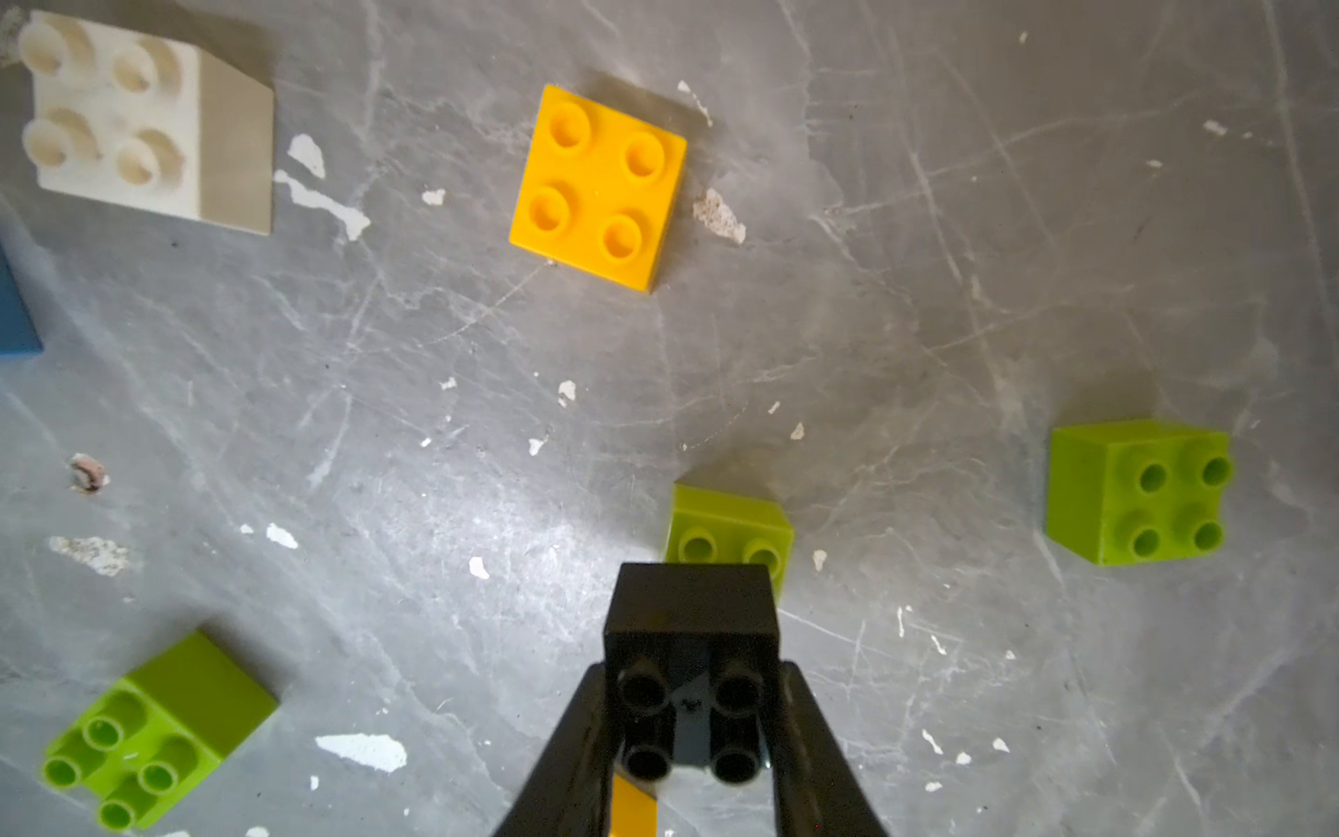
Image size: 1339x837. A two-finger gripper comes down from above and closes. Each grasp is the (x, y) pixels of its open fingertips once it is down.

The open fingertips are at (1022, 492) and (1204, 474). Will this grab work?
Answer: Yes

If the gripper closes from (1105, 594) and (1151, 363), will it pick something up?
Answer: Yes

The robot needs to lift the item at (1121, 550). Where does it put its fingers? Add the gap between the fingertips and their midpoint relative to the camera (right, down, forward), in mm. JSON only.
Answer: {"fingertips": [[1086, 571], [1107, 394]], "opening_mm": 49, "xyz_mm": [118, 17, 135]}

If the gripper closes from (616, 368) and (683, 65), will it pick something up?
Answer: Yes

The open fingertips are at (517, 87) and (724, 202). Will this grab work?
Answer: Yes

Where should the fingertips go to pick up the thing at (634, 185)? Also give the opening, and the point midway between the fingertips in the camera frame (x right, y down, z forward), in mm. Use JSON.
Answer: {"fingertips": [[497, 166], [709, 247]], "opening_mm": 55, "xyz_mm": [-20, -49, 116]}

